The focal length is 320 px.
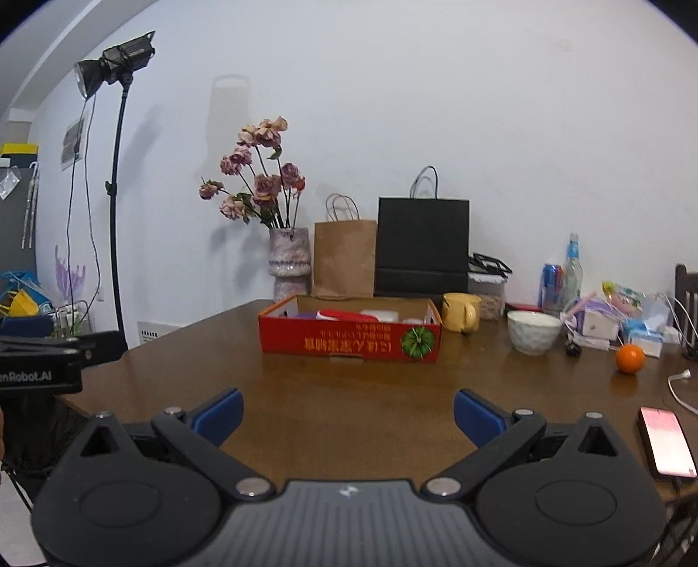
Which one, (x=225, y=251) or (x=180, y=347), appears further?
(x=225, y=251)

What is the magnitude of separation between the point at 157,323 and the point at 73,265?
3.125ft

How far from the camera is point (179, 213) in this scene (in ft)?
3.835

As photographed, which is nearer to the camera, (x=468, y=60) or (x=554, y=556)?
(x=554, y=556)

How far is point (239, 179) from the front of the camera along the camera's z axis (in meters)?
1.054

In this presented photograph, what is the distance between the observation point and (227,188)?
107.4 centimetres

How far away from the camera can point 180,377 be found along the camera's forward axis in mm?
465

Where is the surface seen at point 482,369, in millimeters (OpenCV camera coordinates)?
(224, 94, 518)

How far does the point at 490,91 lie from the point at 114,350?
1102mm

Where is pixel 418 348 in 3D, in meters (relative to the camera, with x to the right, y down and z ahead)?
(0.115, 0.058, 0.548)

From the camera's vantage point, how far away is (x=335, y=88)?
894 mm

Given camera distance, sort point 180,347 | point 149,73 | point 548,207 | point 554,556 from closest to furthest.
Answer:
point 554,556 < point 180,347 < point 548,207 < point 149,73

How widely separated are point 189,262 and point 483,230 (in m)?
1.098

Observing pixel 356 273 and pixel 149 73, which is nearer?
pixel 356 273

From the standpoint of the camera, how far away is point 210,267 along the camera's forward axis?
1.180 meters

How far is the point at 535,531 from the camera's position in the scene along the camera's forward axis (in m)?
0.038

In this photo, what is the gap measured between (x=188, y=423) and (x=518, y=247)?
98.4 cm

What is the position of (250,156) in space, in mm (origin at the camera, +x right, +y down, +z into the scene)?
(-276, -434, 789)

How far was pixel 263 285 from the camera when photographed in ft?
3.709

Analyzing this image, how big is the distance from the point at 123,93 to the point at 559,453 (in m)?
1.380

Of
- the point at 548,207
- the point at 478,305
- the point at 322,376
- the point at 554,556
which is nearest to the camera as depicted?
the point at 554,556

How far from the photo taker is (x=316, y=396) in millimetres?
432

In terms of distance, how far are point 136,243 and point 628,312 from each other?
77.43 inches
